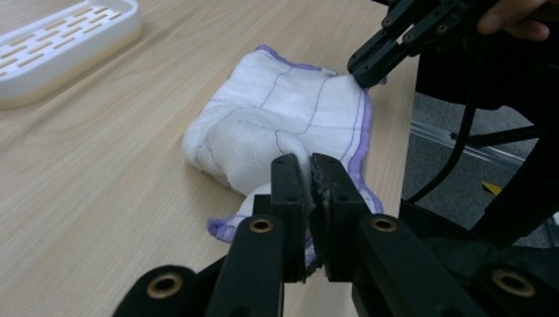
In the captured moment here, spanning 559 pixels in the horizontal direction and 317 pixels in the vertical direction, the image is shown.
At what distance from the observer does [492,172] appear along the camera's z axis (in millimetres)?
1098

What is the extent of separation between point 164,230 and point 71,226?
0.173 feet

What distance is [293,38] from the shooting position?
34.3 centimetres

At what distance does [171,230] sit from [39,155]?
107 millimetres

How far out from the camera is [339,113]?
0.214 metres

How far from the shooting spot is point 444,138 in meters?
1.151

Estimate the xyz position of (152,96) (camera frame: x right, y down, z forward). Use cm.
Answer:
(-10.7, -5.2, 24.7)

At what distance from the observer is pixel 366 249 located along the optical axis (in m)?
0.066

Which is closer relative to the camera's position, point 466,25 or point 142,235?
point 142,235

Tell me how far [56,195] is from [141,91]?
0.107 metres

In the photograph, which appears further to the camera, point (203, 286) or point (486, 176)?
point (486, 176)

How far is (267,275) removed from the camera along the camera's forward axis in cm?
5.5

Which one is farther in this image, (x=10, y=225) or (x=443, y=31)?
(x=443, y=31)

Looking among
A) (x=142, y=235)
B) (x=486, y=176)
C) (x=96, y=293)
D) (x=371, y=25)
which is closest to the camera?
(x=96, y=293)

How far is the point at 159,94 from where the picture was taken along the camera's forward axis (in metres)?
0.250

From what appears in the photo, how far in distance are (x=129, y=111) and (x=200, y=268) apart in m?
0.140

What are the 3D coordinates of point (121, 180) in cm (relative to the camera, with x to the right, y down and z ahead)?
(-10.5, 1.5, 19.5)

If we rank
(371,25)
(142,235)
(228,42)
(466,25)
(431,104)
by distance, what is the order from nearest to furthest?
(142,235)
(466,25)
(228,42)
(371,25)
(431,104)

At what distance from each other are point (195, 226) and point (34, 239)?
87 mm

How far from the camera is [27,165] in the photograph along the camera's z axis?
19.0 centimetres

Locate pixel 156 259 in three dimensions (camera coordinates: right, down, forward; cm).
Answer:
(-7.1, 5.8, 16.9)

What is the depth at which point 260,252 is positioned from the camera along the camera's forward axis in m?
0.062

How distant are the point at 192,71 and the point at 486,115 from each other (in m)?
1.437
